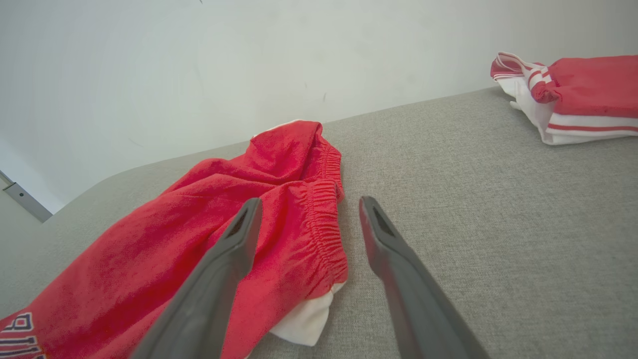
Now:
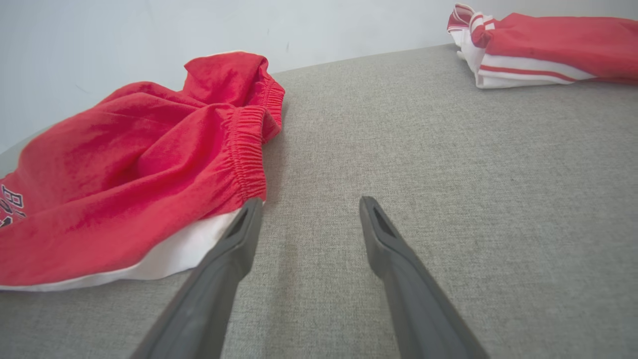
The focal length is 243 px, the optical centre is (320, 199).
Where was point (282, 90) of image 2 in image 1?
[339, 154]
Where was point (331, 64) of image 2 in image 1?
[375, 117]
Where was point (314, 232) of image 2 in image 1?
hidden
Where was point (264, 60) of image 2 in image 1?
[319, 125]
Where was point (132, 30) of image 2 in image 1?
[183, 90]
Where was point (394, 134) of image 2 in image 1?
[467, 202]
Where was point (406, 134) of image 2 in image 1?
[481, 202]
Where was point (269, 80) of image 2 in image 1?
[326, 145]
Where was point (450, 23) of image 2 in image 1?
[494, 70]
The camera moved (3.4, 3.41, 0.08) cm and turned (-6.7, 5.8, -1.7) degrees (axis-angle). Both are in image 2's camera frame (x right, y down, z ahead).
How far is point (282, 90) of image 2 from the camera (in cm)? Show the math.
In image 1: (339, 154)
Lens distortion: small
Without the rotation = (339, 154) rotated by (6.7, -5.8, 1.7) degrees = (316, 124)
Parallax in x = 316 - 282 = 34 px
Pixels from centre = 316 - 320 = -4 px
Depth = (focal length * move right - pixels from centre * move ahead) / parallax = (243 * 3.4 - (-4) * 0.08) / 34 = (826.2 - (-0.32)) / 34 = 826.52 / 34 = 24.3 cm
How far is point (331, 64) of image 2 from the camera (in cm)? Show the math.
In image 1: (375, 117)
Lens distortion: small
Without the rotation = (375, 117) rotated by (6.7, -5.8, 1.7) degrees = (354, 87)
Parallax in x = 354 - 331 = 23 px
Pixels from centre = 354 - 320 = 34 px
Depth = (focal length * move right - pixels from centre * move ahead) / parallax = (243 * 3.4 - 34 * 0.08) / 23 = (826.2 - 2.72) / 23 = 823.48 / 23 = 35.8 cm
